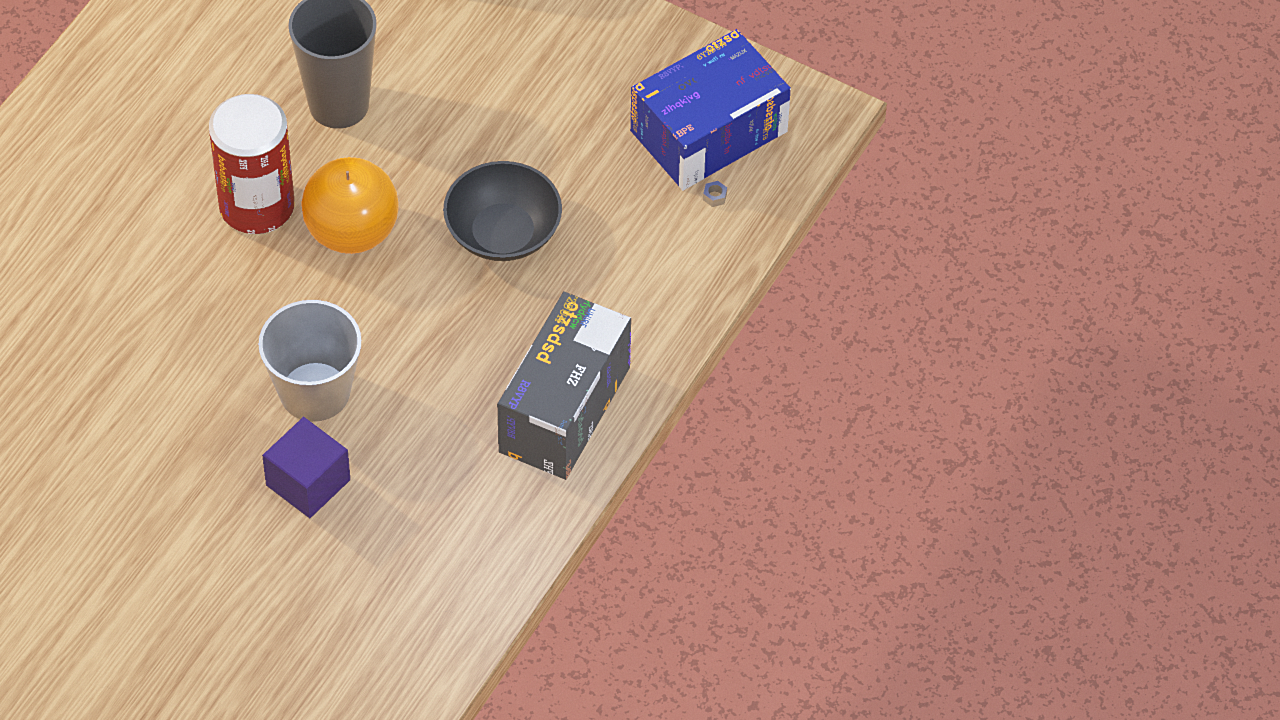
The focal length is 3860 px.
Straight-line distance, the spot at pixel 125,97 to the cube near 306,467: 1.5 feet.
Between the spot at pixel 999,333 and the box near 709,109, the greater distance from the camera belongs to the spot at pixel 999,333.
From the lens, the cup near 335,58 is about 10.9 feet away.
